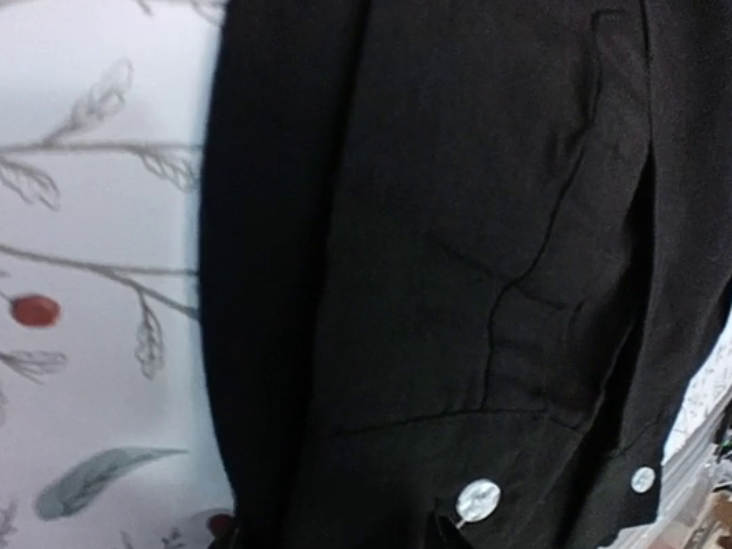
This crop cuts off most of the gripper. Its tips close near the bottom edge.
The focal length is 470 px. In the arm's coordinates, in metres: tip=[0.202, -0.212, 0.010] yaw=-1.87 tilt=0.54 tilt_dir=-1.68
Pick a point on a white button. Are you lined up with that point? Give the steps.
White button: at (477, 498)
Going straight down, the gripper lands at: (340, 536)
Error right in the picture: about 0.034 m
Error up in the picture: about 0.000 m
Picture right, in the arm's axes = (cos(yaw), sin(yaw)) = (cos(-1.87), sin(-1.87)) = (-0.295, -0.956)
Picture up, in the arm's axes = (-sin(yaw), cos(yaw)) = (0.956, -0.295)
Move = error right * picture right + error up * picture up = 0.034 * (-0.295, -0.956) + 0.000 * (0.956, -0.295) = (-0.010, -0.033) m
Goal = tip + move = (0.202, -0.212) + (-0.010, -0.033) = (0.192, -0.245) m
Length of the move = sqrt((-0.010)^2 + (-0.033)^2) = 0.034 m
Lined up (within 0.02 m)? 0.034 >= 0.02, so no
